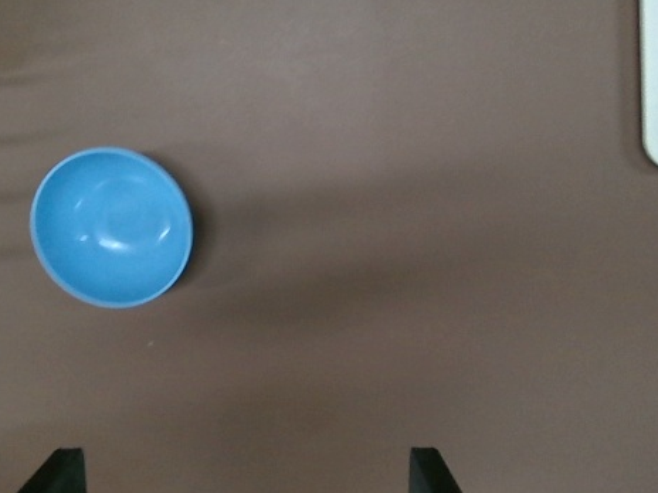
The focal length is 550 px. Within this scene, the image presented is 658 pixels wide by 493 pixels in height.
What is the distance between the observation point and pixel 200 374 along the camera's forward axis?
20.72 inches

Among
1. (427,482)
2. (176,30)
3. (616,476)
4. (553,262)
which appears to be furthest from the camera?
(616,476)

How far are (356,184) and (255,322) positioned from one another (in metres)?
0.159

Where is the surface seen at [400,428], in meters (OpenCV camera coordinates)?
(0.070, 0.181, 0.549)

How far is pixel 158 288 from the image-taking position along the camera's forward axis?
1.517 feet

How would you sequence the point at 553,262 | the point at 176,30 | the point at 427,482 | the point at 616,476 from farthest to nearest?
the point at 616,476 > the point at 553,262 > the point at 176,30 > the point at 427,482

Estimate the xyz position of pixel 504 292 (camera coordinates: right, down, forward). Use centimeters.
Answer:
(16.1, 4.3, 52.1)

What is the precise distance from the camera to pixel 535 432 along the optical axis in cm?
55.7

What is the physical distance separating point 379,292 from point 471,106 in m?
0.182

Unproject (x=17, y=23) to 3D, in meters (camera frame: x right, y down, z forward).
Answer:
(-0.264, -0.190, 0.445)

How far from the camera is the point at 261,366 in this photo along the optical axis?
527mm

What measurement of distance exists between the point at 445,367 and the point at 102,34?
1.417 feet

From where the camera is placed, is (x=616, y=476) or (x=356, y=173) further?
(x=616, y=476)

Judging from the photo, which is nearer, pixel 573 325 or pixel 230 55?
pixel 230 55

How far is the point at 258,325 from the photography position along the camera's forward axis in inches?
20.35

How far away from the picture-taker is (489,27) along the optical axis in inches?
18.40

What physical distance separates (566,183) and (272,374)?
0.320 metres

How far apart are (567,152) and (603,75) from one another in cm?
6.8

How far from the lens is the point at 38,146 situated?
1.539 ft

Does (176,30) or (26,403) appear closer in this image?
(176,30)

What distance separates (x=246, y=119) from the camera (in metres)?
0.473

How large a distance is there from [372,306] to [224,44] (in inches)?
10.51

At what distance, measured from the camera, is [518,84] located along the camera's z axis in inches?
18.86
